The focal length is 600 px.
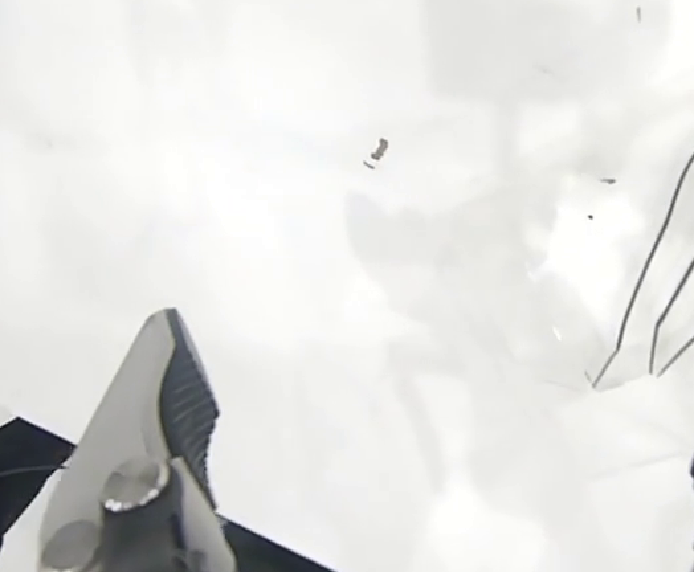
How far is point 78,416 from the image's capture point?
1.050ft

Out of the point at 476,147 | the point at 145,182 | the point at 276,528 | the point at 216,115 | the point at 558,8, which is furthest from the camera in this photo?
the point at 276,528

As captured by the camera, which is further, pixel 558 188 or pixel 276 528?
pixel 276 528

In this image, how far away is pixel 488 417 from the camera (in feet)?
0.72

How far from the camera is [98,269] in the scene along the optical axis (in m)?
0.27

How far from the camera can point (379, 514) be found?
262 mm

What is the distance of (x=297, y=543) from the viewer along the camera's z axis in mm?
293

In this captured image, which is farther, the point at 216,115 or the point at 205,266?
the point at 205,266

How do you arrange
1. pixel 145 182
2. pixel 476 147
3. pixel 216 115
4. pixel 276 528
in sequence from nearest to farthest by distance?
1. pixel 476 147
2. pixel 216 115
3. pixel 145 182
4. pixel 276 528

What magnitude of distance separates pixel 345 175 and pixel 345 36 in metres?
0.04

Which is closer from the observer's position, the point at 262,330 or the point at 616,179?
the point at 616,179

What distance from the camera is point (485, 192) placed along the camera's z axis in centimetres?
18.6

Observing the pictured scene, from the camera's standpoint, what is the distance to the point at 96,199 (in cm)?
25.8

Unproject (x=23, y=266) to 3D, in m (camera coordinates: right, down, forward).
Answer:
(-0.136, -0.009, 0.292)

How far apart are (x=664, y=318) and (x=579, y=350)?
1.20 inches

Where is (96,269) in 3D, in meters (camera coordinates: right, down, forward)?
(-0.101, -0.007, 0.274)

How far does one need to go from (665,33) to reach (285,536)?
0.27 metres

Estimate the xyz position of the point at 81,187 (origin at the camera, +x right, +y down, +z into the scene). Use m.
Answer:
(-0.101, -0.040, 0.259)

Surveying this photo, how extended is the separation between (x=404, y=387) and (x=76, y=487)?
0.15 meters

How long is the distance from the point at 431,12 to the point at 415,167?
4.8 centimetres

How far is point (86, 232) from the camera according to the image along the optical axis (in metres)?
0.27

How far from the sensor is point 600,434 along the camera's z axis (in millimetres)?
200

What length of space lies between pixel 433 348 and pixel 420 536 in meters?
0.10
